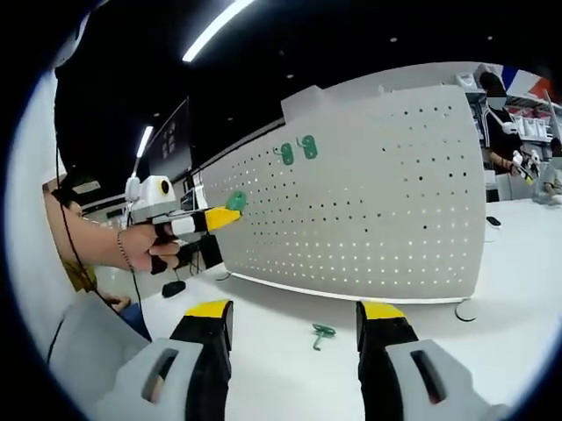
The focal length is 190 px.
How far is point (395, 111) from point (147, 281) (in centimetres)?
392.8

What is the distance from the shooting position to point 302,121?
0.317 m

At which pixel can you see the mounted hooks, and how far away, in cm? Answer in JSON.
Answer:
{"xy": [309, 147], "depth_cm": 32.5}

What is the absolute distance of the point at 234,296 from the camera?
1.503 feet

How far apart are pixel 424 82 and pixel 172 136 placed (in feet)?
9.693

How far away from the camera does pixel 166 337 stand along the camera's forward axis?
28.0cm

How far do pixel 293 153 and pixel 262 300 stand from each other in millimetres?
347

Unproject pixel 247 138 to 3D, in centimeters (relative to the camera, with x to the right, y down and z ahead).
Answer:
(-105.6, -184.6, 406.2)

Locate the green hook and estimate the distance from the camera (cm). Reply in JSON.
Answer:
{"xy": [235, 202], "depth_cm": 24.9}

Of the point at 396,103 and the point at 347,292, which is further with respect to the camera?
the point at 347,292

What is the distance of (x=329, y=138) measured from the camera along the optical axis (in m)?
0.297

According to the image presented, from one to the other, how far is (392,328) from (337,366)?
0.699 ft

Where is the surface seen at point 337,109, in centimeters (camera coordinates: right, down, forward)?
(7.9, -18.2, 27.3)

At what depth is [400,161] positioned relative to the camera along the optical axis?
0.240 meters

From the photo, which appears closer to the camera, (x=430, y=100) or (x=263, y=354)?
(x=430, y=100)

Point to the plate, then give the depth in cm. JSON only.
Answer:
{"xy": [378, 210], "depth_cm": 28.2}

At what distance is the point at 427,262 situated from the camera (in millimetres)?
246

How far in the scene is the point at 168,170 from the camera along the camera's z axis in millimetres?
787

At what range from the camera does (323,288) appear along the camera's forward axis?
387mm

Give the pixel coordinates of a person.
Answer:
[500,132]

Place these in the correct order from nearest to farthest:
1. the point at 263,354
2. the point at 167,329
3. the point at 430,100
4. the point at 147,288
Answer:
the point at 430,100 < the point at 263,354 < the point at 167,329 < the point at 147,288
